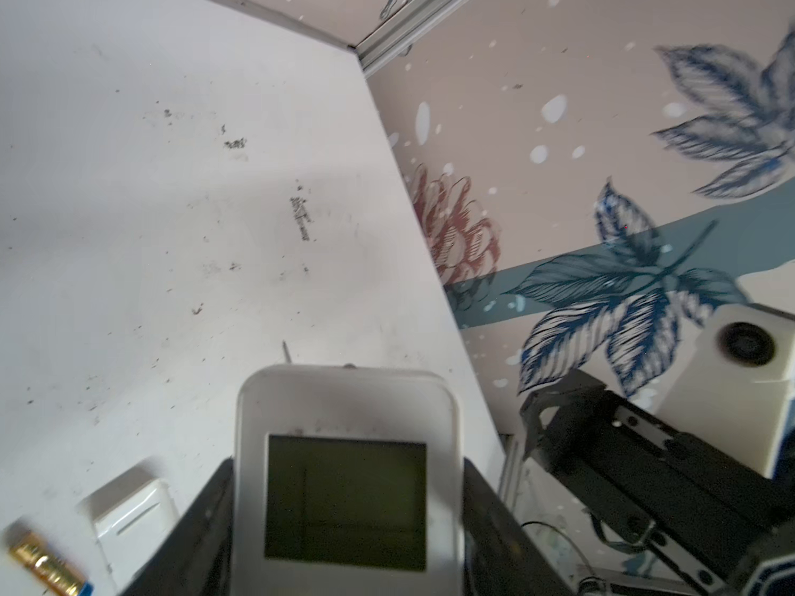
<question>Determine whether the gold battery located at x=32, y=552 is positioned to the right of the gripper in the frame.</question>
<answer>No.</answer>
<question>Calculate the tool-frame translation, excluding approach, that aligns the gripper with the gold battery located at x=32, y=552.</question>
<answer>14.3 centimetres left; 9.6 centimetres down.</answer>
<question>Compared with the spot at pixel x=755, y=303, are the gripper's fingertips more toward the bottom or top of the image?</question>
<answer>Bottom.</answer>
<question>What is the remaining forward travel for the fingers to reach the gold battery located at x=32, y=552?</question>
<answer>Approximately 3.4 centimetres.</answer>
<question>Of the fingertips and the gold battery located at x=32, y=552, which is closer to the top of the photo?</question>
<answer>The fingertips.</answer>
